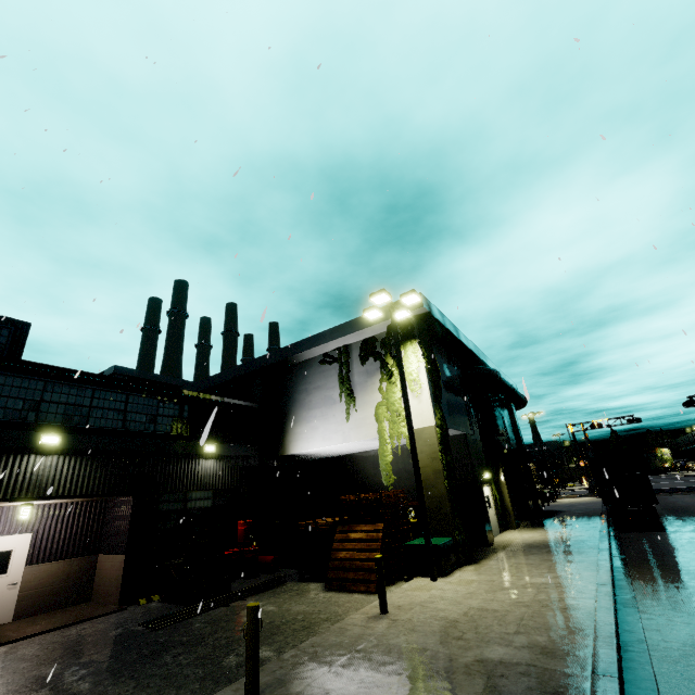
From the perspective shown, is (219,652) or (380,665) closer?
(380,665)

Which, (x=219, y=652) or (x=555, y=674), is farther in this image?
(x=219, y=652)

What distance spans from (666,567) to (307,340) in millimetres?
16108

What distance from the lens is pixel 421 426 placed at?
14.3 m

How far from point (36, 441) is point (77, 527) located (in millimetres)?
4078

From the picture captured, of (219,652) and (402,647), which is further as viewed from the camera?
(219,652)

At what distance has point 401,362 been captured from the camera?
13.4 metres

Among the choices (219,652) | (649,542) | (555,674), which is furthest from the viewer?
(649,542)

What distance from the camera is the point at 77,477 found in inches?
462

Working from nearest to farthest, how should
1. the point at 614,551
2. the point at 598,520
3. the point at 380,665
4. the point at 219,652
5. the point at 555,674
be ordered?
the point at 555,674
the point at 380,665
the point at 219,652
the point at 614,551
the point at 598,520

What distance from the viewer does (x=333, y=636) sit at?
723cm

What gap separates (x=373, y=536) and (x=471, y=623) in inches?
188

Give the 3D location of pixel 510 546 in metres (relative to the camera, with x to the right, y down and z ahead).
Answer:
(7.03, 8.57, 14.95)

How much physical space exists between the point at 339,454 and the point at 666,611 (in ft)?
50.8

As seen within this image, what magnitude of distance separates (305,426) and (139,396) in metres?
7.88

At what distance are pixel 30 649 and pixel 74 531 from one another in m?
4.84

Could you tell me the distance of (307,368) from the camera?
64.0ft

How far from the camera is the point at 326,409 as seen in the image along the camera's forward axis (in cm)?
1795

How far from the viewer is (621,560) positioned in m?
11.8

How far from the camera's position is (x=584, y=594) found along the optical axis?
27.2ft

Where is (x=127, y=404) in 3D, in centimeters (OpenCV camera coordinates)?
(-875, 227, 1382)

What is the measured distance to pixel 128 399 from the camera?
13914mm

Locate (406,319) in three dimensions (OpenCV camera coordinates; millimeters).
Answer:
(2725, -1275, 16000)
